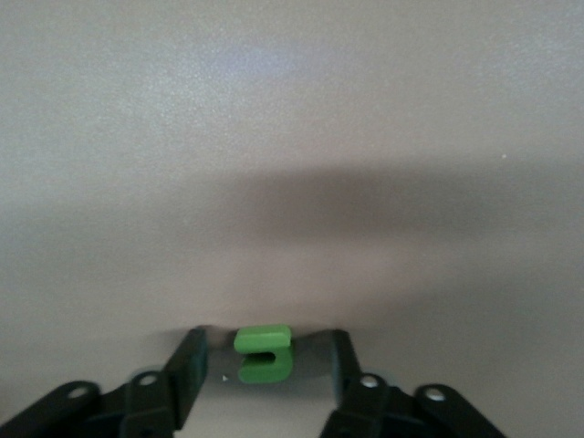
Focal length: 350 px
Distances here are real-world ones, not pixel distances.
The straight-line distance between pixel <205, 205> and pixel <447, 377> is 13.0 cm.
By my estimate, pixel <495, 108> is 13.4 cm from the camera.
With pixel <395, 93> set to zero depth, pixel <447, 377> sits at 2.2 cm.
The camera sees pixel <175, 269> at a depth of 15.2 cm.
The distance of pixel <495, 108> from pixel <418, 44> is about 3.8 cm.
